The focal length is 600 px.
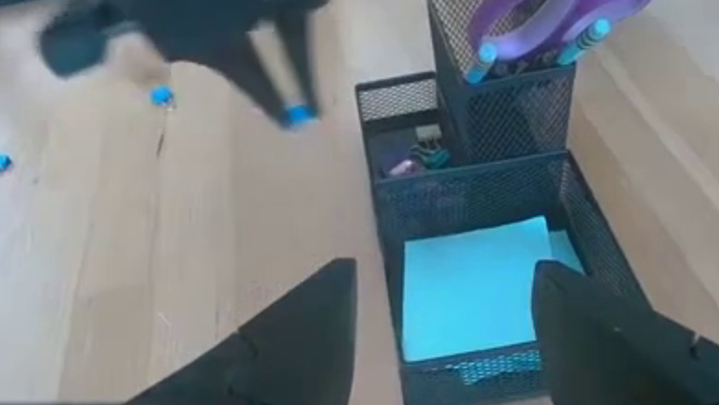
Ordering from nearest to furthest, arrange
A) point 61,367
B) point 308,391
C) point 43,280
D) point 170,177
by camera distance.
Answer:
1. point 308,391
2. point 61,367
3. point 43,280
4. point 170,177

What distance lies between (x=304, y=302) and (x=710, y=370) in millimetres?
52

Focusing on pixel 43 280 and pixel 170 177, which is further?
pixel 170 177

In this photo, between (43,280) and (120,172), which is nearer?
(43,280)

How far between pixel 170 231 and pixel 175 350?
3.41 inches

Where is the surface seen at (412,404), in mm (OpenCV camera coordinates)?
(24, 88, 262)

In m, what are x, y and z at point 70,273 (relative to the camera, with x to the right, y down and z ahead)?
(-0.171, 0.042, 0.362)

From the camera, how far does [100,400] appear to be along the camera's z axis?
300 millimetres

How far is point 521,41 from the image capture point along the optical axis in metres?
0.248

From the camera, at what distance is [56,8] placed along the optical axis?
0.620 metres

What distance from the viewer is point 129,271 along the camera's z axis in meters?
0.355

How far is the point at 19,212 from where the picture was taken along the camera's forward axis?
40.9 centimetres

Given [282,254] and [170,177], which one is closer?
[282,254]

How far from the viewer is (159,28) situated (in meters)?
0.254

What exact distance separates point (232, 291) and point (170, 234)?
0.218 feet

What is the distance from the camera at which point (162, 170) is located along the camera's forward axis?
41.4 centimetres

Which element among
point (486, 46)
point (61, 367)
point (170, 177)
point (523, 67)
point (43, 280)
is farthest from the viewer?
point (170, 177)

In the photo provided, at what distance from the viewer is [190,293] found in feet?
1.105

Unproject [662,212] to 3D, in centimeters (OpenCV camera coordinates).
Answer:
(16.7, 0.6, 31.9)

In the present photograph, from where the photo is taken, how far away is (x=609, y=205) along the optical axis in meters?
0.328

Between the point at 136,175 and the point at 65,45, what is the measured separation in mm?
154

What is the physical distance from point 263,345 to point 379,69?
1.313 ft

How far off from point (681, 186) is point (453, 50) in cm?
15.2
